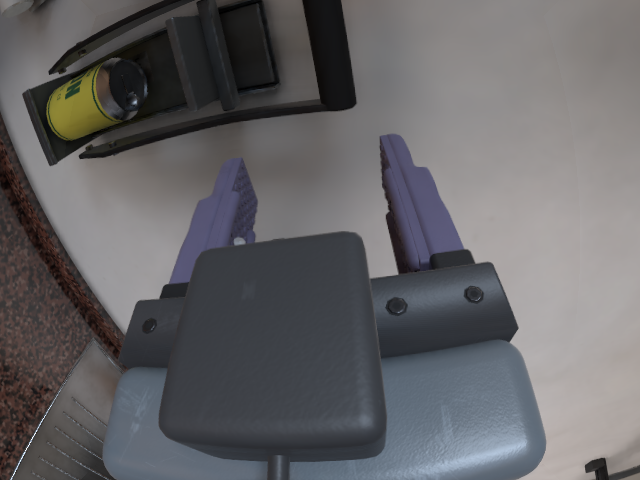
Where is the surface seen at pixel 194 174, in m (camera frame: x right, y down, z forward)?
(-0.144, -0.075, 0.357)

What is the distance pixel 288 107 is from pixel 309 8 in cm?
7.5

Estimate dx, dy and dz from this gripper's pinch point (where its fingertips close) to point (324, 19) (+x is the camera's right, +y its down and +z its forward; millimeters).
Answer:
(5, -108, 25)

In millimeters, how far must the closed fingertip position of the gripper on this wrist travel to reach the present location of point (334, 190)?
185

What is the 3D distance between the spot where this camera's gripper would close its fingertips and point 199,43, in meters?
0.17

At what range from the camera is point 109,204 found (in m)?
0.41

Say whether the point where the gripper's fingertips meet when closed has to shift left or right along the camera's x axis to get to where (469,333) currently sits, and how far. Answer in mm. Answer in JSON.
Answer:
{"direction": "right", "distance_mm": 33}

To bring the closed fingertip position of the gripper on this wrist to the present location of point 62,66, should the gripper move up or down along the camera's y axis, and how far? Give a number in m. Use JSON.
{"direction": "up", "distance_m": 0.150}

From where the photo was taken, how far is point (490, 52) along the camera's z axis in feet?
0.74

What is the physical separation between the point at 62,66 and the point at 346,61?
0.30 m

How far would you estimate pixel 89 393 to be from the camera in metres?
0.56

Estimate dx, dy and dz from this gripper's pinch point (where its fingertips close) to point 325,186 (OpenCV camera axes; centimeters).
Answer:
(0.8, -2.2, 18.3)

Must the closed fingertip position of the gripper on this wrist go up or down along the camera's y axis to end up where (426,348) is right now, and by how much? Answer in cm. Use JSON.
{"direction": "down", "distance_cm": 5.5}

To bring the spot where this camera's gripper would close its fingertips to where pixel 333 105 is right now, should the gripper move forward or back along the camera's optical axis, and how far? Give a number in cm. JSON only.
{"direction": "forward", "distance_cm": 6.1}

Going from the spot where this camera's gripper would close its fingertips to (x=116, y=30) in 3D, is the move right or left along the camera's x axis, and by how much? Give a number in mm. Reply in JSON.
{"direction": "left", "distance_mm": 170}

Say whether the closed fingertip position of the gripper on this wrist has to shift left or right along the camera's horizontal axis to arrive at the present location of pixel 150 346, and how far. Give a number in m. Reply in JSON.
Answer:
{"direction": "left", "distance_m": 0.039}

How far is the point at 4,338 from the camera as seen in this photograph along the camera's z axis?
385mm

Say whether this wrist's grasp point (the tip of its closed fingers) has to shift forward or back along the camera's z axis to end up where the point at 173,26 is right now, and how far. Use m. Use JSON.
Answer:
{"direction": "forward", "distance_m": 0.031}

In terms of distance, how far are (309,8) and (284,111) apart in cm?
7.8

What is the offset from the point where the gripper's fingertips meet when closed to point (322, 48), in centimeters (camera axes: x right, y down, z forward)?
(0.4, -9.2, 3.8)
